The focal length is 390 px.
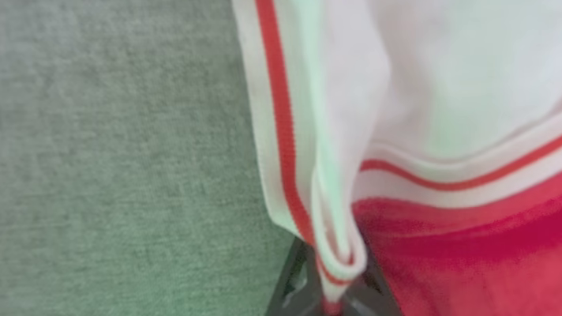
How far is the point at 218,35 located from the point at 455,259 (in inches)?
3.18

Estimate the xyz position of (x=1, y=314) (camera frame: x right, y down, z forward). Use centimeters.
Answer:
(-7.7, 4.3, 11.3)

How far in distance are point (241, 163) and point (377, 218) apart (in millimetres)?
37

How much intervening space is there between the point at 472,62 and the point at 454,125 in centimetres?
1.4

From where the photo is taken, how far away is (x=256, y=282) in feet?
0.341

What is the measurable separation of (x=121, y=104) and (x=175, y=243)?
0.123ft

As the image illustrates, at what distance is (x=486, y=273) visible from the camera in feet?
0.300

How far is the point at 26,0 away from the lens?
0.334ft

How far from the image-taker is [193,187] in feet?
0.335

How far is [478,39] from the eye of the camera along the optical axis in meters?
0.081

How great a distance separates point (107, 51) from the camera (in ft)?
0.330

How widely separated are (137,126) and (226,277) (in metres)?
0.045

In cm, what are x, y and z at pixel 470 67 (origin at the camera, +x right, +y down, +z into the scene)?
(4.2, -2.0, 8.2)

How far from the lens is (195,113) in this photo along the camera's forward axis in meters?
0.100

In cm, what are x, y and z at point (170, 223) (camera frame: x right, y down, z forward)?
(-2.8, 1.7, 10.4)

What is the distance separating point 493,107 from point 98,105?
0.095 metres

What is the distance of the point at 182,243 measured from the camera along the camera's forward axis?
0.104m

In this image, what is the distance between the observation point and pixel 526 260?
0.295ft
